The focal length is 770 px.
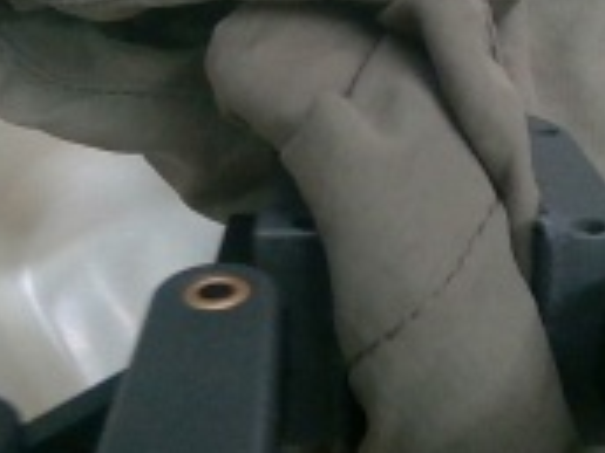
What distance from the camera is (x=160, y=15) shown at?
0.323ft

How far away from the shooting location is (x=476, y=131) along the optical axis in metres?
0.082

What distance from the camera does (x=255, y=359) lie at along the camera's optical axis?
64 millimetres

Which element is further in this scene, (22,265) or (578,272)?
(22,265)

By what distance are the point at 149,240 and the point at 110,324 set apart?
0.021m

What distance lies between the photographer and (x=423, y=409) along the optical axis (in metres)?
0.072

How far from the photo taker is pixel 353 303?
0.245 feet

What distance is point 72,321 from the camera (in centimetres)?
17.4

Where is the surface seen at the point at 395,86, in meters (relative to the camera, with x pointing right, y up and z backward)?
(0.010, 0.016, -0.084)

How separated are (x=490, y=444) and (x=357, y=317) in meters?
0.017

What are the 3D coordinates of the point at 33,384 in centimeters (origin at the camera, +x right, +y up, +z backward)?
(-5.7, -3.3, -16.9)

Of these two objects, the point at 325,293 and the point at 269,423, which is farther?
the point at 325,293

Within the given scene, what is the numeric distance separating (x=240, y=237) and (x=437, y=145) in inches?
1.02

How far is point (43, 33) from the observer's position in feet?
0.325

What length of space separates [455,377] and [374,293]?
0.011 meters

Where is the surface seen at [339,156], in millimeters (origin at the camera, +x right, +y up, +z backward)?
(4, 7, -78)

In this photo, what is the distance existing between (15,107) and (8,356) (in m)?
0.086

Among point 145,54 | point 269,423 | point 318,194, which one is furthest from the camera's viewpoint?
point 145,54

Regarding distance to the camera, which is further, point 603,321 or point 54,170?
point 54,170

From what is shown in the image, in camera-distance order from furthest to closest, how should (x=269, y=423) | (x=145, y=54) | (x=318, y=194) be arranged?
(x=145, y=54) > (x=318, y=194) > (x=269, y=423)

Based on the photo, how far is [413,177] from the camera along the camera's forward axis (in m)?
0.078

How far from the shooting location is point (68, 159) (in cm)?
18.7

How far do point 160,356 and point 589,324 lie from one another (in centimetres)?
4.2
